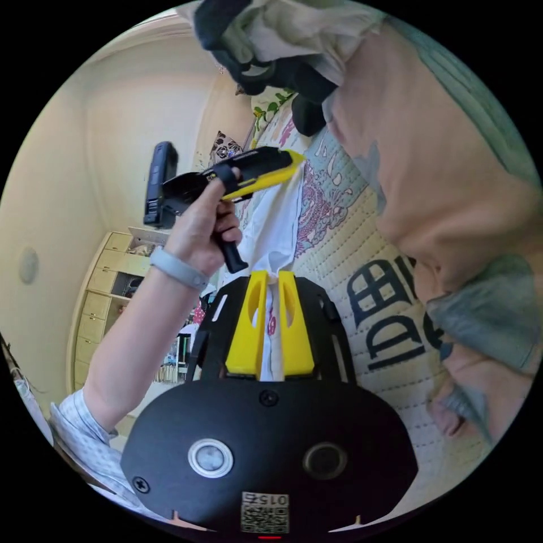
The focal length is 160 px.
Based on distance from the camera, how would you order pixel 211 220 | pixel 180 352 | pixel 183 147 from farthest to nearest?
pixel 180 352 → pixel 183 147 → pixel 211 220

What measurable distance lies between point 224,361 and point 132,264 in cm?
306.6

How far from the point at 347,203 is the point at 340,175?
0.111ft

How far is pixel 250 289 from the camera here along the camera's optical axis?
0.100m

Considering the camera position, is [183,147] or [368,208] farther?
[183,147]

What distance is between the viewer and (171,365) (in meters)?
1.832

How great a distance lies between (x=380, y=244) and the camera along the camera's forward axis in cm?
8.3

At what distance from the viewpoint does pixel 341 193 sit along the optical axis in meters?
0.118

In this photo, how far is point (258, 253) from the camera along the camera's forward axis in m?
0.273

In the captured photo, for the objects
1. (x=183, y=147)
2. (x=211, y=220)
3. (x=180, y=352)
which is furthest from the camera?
(x=180, y=352)

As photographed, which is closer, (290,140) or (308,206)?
(308,206)

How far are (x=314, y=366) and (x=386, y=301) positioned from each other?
0.177 ft

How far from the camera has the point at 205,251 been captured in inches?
6.43

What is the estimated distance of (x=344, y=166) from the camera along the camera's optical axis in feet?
0.382

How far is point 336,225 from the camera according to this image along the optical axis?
0.391 feet

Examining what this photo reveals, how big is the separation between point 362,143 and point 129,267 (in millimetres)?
3105

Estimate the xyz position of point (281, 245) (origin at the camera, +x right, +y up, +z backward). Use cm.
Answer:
(1.4, 3.7, -19.7)

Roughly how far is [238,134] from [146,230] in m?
2.226

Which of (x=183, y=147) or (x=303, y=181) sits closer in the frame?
(x=303, y=181)

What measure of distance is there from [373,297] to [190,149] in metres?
2.165

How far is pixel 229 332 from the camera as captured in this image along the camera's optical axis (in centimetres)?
7.3

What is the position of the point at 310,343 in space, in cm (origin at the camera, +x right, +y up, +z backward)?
(1.8, -3.1, -6.8)

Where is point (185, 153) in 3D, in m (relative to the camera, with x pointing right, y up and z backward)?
(-1.000, 1.423, -1.382)
